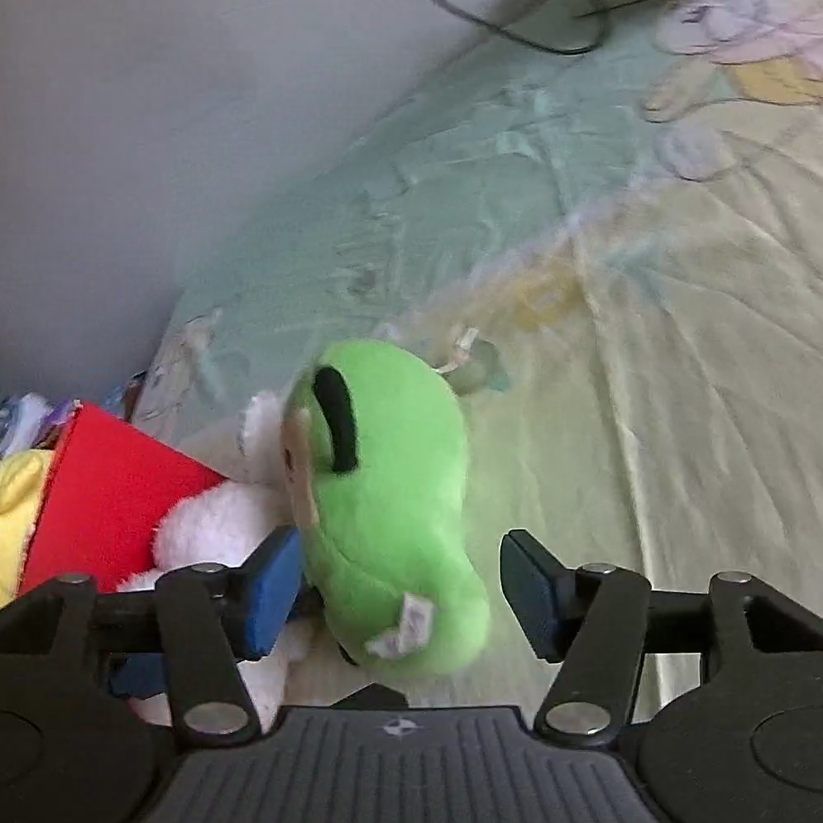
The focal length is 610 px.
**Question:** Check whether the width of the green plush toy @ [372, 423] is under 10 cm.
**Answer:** yes

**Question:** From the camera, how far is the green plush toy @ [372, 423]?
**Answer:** About 0.20 m.

